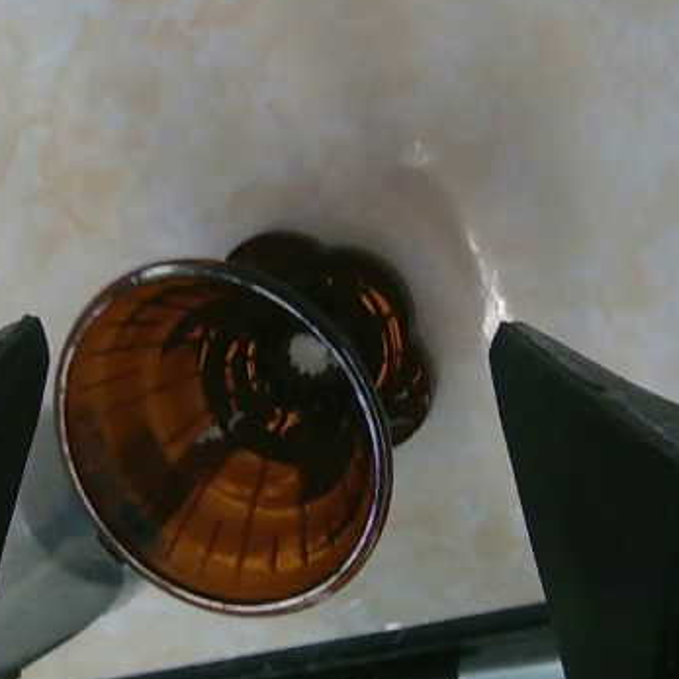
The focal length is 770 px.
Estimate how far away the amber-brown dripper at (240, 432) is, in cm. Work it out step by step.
Actual span ≈ 12.1 cm
Opposite edges: (73, 476), (429, 383)
Span in pixels = √((429 - 73)² + (476 - 383)²) = 368 px
Distance = focal length × actual span / span in pixels = 770 × 12.1 / 368 = 25.3 cm
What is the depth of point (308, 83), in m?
0.273
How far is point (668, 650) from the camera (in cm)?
8.2
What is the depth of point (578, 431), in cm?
10.5
